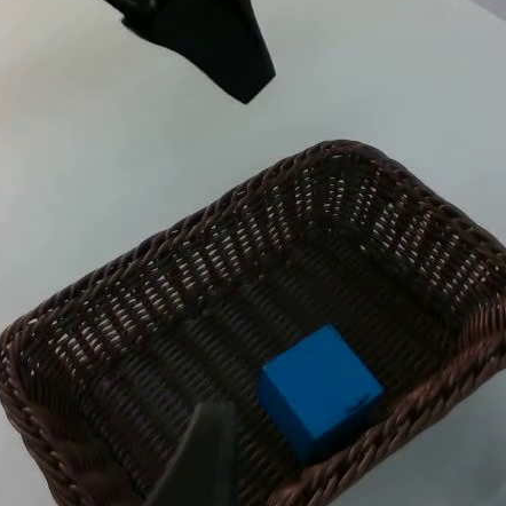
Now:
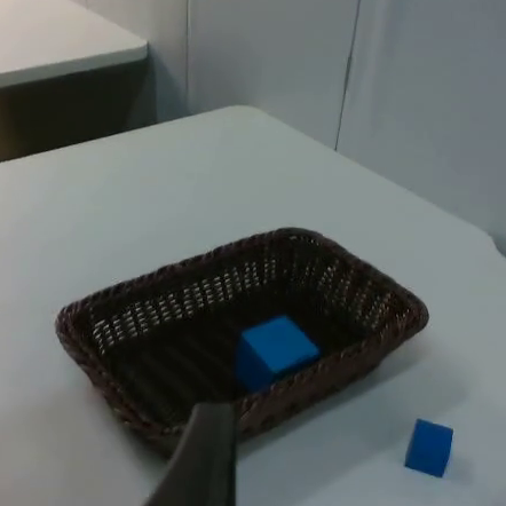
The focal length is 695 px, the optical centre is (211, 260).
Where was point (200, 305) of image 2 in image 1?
[206, 279]
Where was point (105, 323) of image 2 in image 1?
[70, 337]
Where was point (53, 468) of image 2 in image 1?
out of view
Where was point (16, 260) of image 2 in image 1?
out of view
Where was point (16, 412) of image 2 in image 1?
out of view
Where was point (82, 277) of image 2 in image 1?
[44, 224]
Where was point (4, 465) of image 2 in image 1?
out of view
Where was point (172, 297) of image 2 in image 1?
[163, 279]
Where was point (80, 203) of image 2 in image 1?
[36, 88]
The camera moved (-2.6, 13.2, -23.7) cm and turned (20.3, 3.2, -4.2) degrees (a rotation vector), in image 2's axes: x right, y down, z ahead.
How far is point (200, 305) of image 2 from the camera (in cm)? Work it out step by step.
Match in image 1: (206, 279)
Lens distortion: small
Without the rotation = (206, 279) rotated by (-20.3, -3.2, 4.2) degrees = (154, 537)
Shift in y = 537 - 305 = 232 px
Pixels from centre = 537 - 260 = 277 px
Depth = (focal length * move down - pixels from centre * move ahead) / shift = (695 * 13.2 - 277 * (-23.7)) / 232 = (9174 - (-6564.9)) / 232 = 15738.9 / 232 = 67.8 cm
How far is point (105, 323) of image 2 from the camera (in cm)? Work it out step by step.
Match in image 1: (70, 337)
Lens distortion: small
Without the rotation = (70, 337) rotated by (-20.3, -3.2, 4.2) degrees = (-5, 597)
Shift in y = 597 - 323 = 274 px
Pixels from centre = 597 - 260 = 337 px
Depth = (focal length * move down - pixels from centre * move ahead) / shift = (695 * 13.2 - 337 * (-23.7)) / 274 = (9174 - (-7986.9)) / 274 = 17160.9 / 274 = 62.6 cm
